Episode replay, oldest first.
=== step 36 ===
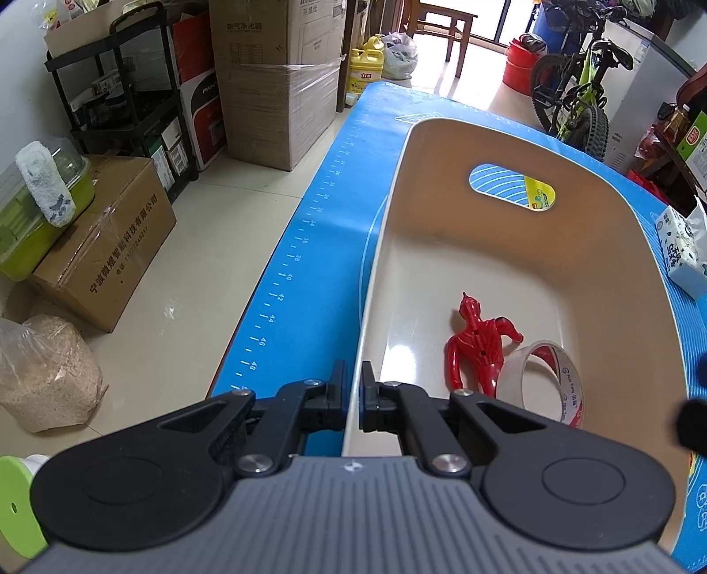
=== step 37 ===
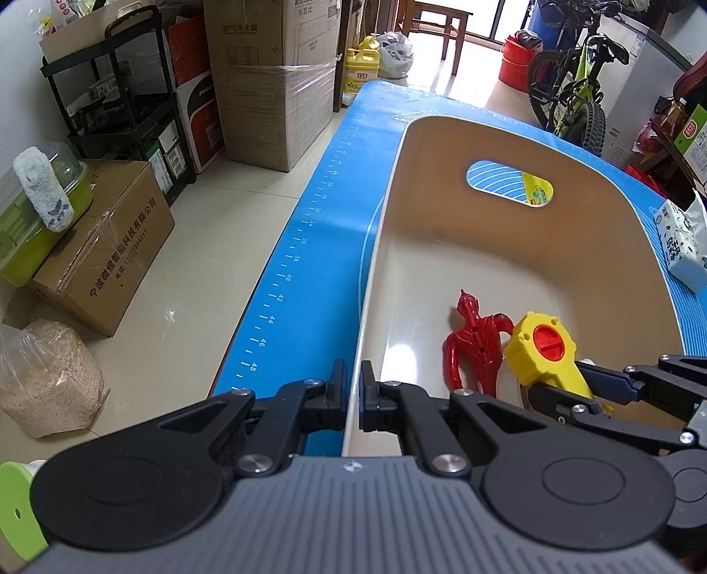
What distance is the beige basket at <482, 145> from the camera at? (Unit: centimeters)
22.4 centimeters.
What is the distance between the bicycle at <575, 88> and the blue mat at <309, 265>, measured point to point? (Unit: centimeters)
103.2 centimeters.
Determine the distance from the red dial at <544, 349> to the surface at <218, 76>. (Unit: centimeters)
99.6 centimeters.
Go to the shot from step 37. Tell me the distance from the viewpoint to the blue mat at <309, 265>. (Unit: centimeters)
27.8 centimeters.
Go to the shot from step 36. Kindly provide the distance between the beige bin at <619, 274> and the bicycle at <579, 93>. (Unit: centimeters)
93.6 centimeters.
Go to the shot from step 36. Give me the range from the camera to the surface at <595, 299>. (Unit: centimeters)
23.2 centimeters.
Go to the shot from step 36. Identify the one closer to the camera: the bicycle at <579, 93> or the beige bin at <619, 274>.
The beige bin.
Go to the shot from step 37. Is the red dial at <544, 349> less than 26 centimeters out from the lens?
Yes.
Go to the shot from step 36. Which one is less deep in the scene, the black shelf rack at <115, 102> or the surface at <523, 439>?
The surface at <523, 439>.
